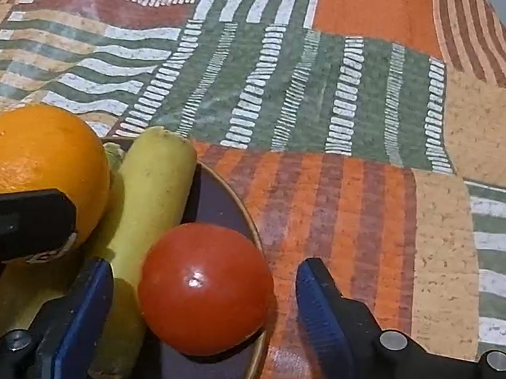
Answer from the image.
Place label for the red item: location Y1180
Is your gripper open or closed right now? Your gripper is open.
Would you mind estimating how wide the tomato at (x=205, y=288) is in millimeters? 46 mm wide.
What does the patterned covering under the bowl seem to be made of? It seems to be made of fabric.
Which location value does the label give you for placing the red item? The label gives the location as Y1180.
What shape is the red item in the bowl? Round, like a ball
